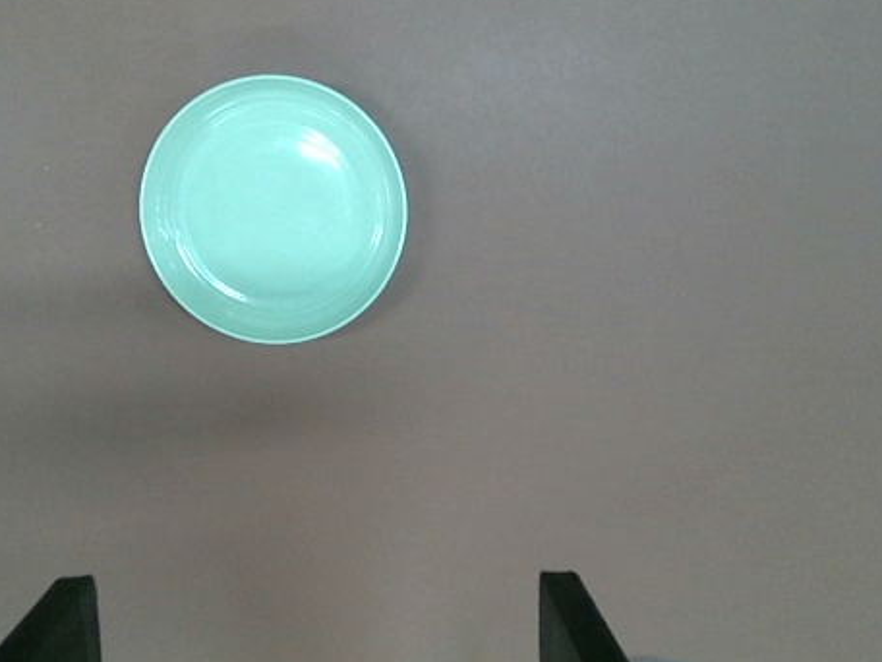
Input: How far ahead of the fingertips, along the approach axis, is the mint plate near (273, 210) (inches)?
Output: 16.8 in
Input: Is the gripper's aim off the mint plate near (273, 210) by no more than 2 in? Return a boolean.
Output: false
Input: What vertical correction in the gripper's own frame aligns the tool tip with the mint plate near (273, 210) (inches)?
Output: 3.6 in up
